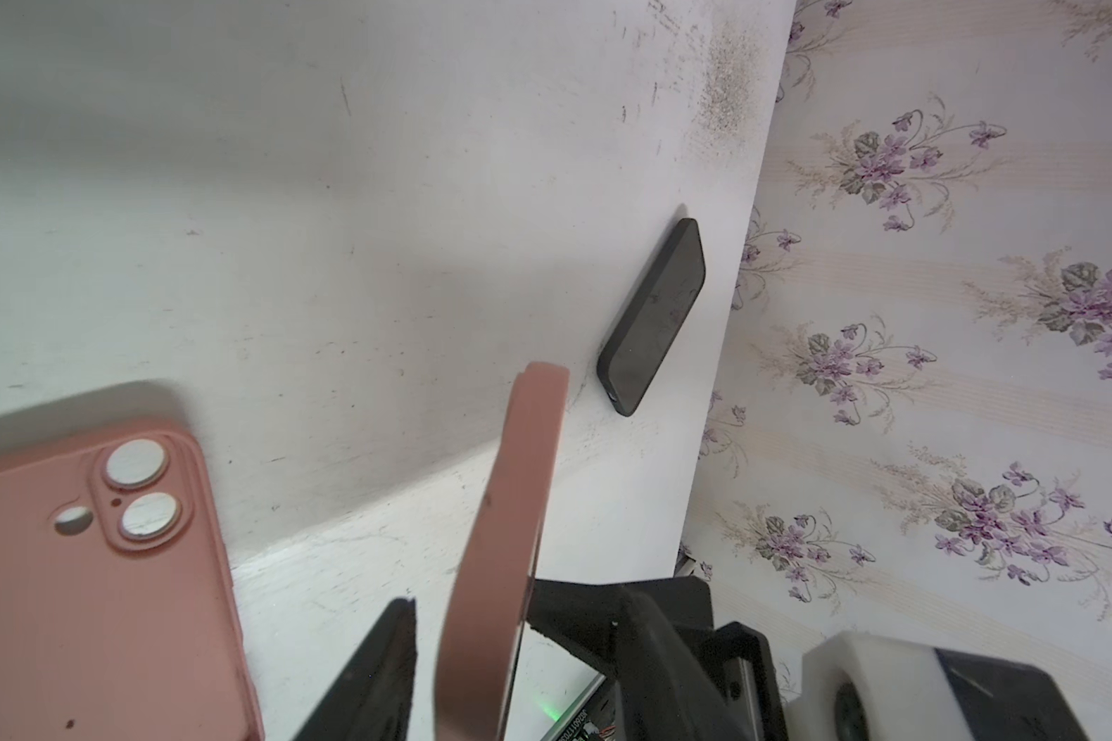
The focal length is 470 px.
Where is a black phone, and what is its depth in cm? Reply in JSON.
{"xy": [665, 298], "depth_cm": 38.2}
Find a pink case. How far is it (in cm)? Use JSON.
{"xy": [50, 656], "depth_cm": 13.8}
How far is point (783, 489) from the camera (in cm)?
62.7
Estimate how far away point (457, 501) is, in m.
0.26
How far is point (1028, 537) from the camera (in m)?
0.48
